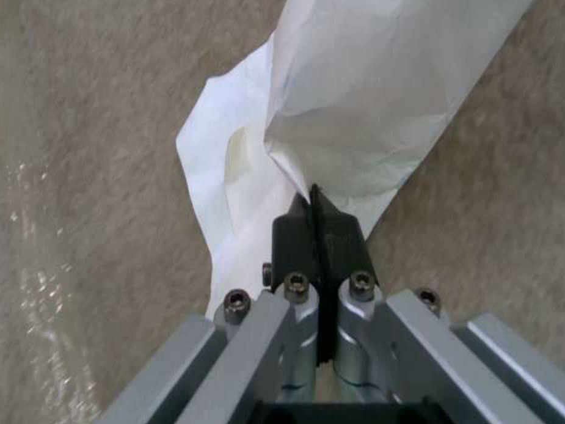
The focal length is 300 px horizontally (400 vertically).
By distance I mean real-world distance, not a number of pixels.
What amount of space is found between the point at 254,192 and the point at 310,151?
0.06 metres

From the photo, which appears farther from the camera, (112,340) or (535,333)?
(112,340)

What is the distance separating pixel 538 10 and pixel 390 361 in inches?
6.23

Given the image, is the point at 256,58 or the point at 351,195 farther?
the point at 256,58

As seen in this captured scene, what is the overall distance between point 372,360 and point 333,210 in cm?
4.7

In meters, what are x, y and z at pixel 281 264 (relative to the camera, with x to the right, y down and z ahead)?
(0.000, 0.014, 0.105)

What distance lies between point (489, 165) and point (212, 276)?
0.16 metres

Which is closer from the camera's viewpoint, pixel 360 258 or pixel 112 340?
pixel 360 258

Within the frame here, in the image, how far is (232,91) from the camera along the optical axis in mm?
195

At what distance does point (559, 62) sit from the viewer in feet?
0.47

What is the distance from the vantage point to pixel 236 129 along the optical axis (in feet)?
0.63

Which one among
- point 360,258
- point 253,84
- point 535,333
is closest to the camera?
point 360,258

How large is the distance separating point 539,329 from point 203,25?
0.23m

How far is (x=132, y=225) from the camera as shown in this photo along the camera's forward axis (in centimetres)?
22.1

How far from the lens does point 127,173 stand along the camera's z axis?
0.736ft

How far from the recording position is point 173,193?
0.21 meters

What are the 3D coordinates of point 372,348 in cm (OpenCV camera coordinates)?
(2.7, 3.1, 8.9)

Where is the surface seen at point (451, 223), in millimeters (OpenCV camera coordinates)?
(89, 5, 156)

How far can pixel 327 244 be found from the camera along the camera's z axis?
4.24 inches

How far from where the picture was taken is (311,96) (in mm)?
122

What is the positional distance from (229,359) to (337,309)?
4.0 centimetres

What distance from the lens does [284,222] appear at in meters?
0.12

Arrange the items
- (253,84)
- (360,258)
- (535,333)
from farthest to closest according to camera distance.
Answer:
(253,84)
(535,333)
(360,258)
